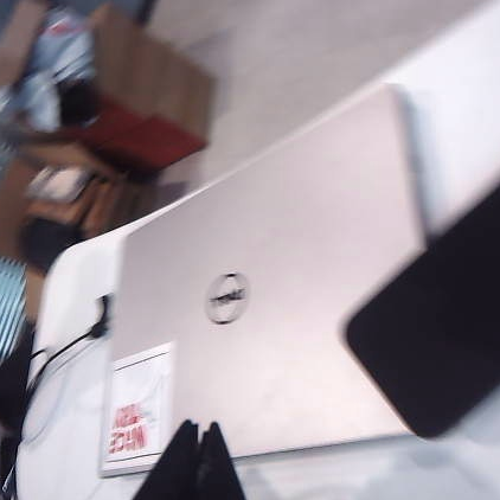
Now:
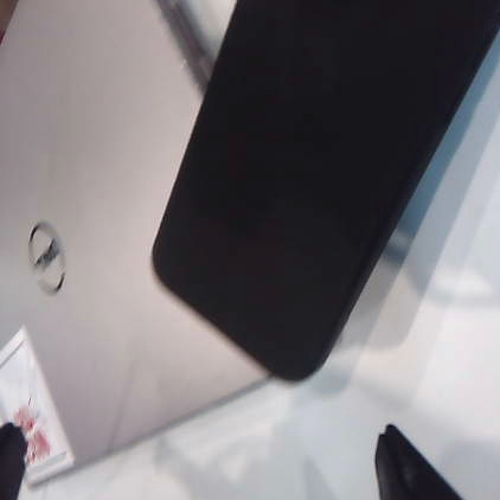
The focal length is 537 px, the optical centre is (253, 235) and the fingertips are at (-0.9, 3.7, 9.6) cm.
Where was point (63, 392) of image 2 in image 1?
[186, 402]
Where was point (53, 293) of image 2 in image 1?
[220, 324]
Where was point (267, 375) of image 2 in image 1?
[404, 427]
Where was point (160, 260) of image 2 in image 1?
[353, 326]
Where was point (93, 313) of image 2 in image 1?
[251, 349]
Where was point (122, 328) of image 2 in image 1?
[274, 368]
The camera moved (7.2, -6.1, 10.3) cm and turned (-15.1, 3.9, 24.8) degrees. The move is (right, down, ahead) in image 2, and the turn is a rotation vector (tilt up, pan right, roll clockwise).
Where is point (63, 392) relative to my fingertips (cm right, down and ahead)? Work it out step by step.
Match in image 1: (186, 402)
Lens distortion: small
With the camera's turn undone = (186, 402) rotated by (15.1, -3.9, -24.8) degrees = (198, 280)
Shift in x = 198 - 63 = 135 px
Pixels from centre = 198 - 253 = -55 px
Depth = (focal length × move right - pixels from centre × move ahead) / shift = (537 × 7.2 - (-55) × 10.3) / 135 = (3866.4 - (-566.5)) / 135 = 4432.9 / 135 = 32.8 cm
Right of the camera = (x - centre x) × depth / focal length = (63 - 253) × 32.8 / 537 = -11.6 cm
Down from the camera = (y - centre y) × depth / focal length = (392 - 235) × 32.8 / 537 = 9.6 cm
Offset = (right, down, depth) - fingertips = (-11.6, 9.6, 32.8) - (-0.9, 3.7, 9.6) = (-10.7, 5.9, 23.2) cm
Between the fingers? no
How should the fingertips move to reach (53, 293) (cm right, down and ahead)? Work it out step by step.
Match in image 1: (220, 324)
Lens distortion: small
With the camera's turn undone = (220, 324) rotated by (15.1, -3.9, -24.8) degrees = (195, 199)
Shift in x = 195 - 53 = 142 px
Pixels from centre = 195 - 253 = -58 px
Depth = (focal length × move right - pixels from centre × move ahead) / shift = (537 × 7.2 - (-58) × 10.3) / 142 = (3866.4 - (-597.4)) / 142 = 4463.8 / 142 = 31.4 cm
Right of the camera = (x - centre x) × depth / focal length = (53 - 253) × 31.4 / 537 = -11.7 cm
Down from the camera = (y - centre y) × depth / focal length = (293 - 235) × 31.4 / 537 = 3.4 cm
Offset = (right, down, depth) - fingertips = (-11.7, 3.4, 31.4) - (-0.9, 3.7, 9.6) = (-10.8, -0.3, 21.8) cm
Between the fingers? no
